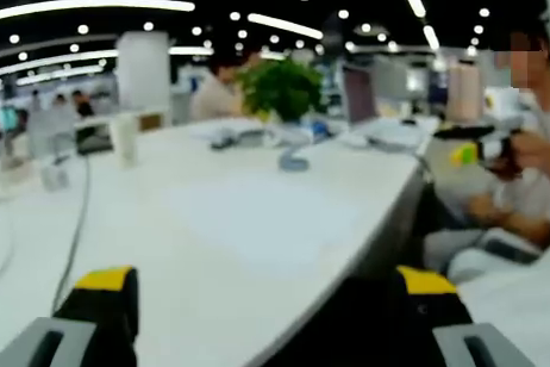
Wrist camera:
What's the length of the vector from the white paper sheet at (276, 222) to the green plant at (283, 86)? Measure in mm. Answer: 543
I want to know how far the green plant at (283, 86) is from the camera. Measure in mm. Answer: 795
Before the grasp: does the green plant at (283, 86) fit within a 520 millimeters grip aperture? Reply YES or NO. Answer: YES
